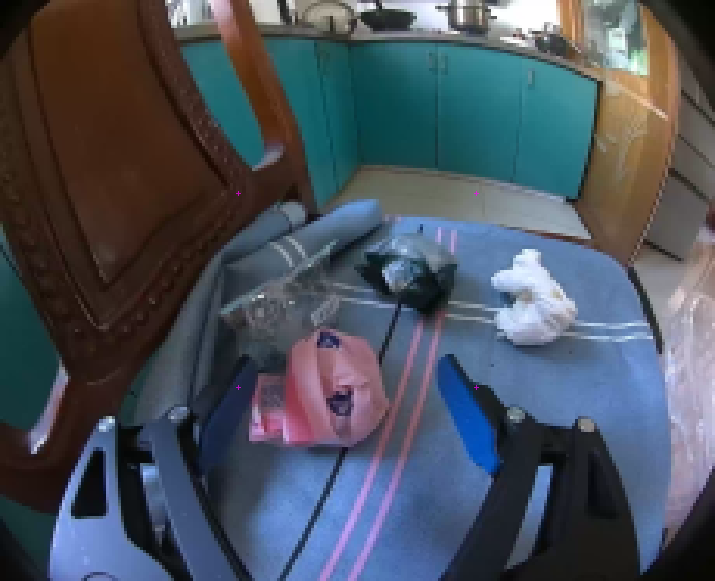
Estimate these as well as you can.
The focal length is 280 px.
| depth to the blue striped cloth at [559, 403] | 13.2 cm |
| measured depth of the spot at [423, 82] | 102.1 cm |
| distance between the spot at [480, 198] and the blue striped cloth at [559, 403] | 127.9 cm |
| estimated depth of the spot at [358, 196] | 126.0 cm |
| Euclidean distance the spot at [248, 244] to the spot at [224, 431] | 14.5 cm |
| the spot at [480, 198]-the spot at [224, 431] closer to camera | The spot at [224, 431] |
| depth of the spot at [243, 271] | 18.3 cm |
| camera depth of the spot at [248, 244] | 19.1 cm |
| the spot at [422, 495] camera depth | 11.5 cm |
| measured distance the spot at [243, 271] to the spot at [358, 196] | 116.3 cm |
